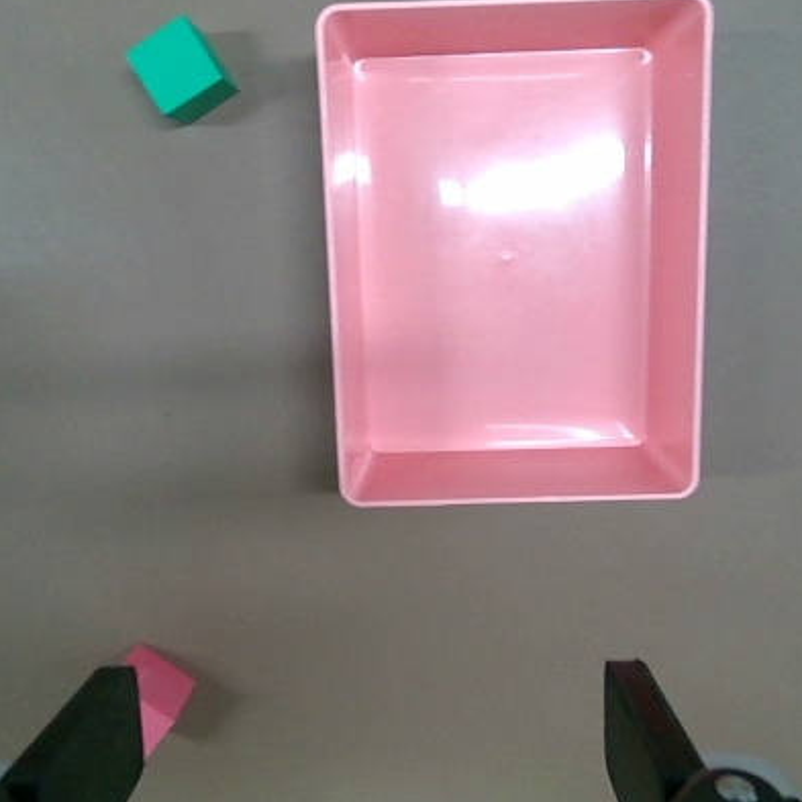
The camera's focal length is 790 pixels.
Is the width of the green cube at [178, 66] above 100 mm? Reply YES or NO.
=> NO
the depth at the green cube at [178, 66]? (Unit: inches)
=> 21.0 in
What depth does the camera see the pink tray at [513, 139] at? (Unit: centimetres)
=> 58.2 cm
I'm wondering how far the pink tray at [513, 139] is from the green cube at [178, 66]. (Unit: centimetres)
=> 24.0 cm
